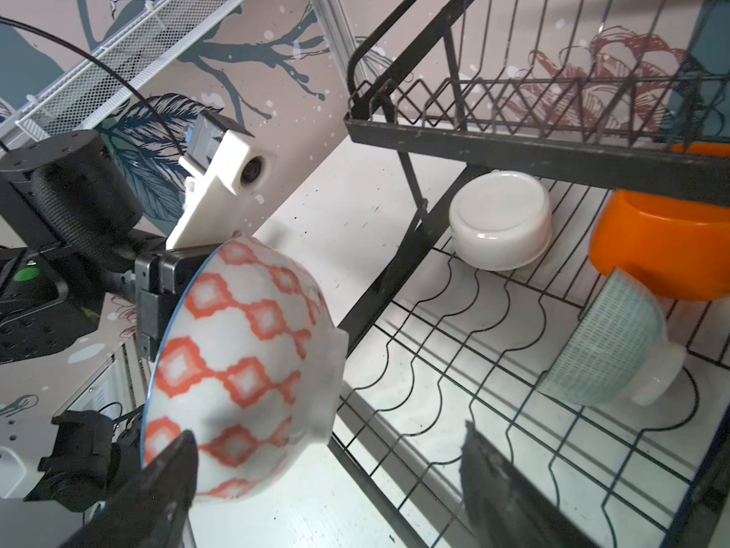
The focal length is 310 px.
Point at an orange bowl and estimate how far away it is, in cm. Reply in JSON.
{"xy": [692, 248], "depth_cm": 23.6}
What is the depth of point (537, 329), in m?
0.313
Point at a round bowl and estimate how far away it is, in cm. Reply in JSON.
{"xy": [247, 375], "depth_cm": 10.5}
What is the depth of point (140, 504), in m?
0.067
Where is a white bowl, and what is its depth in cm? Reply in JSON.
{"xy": [500, 208], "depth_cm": 34.1}
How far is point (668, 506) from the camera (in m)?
0.215
